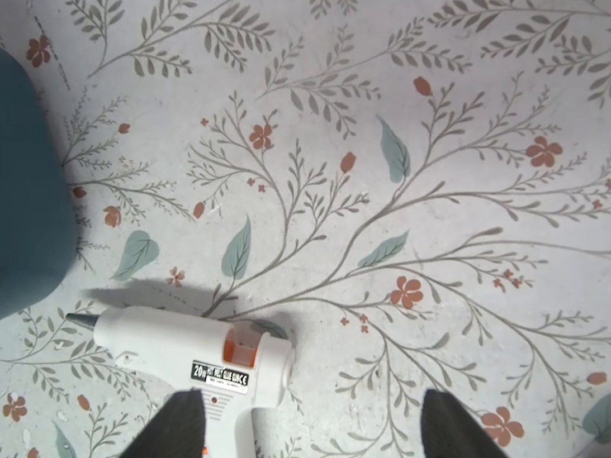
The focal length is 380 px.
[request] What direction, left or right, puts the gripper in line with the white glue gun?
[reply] Left.
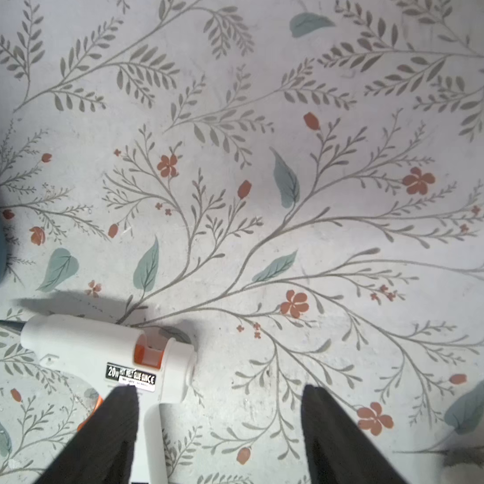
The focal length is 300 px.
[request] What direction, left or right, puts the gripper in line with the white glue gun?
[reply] Left.
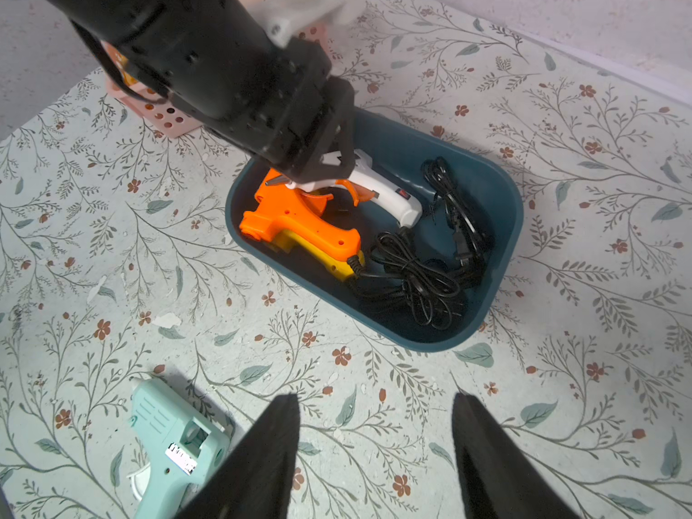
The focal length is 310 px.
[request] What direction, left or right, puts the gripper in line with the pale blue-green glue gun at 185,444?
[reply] Left.
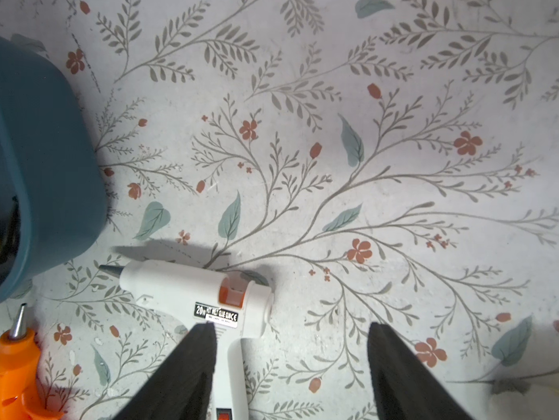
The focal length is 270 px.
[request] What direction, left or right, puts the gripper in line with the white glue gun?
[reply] Left.
